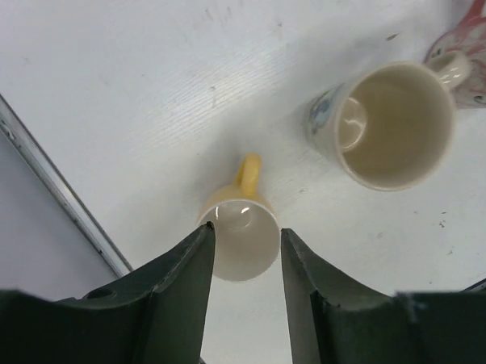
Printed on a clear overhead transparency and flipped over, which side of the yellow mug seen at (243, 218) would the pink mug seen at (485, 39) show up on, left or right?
left
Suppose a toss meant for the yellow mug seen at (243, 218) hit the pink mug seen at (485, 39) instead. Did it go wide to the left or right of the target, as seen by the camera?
right
